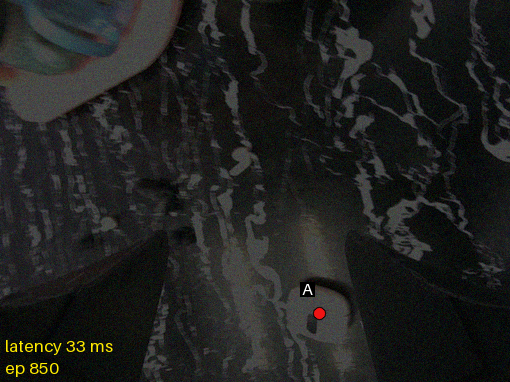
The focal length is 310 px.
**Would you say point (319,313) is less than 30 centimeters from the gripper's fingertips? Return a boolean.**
True

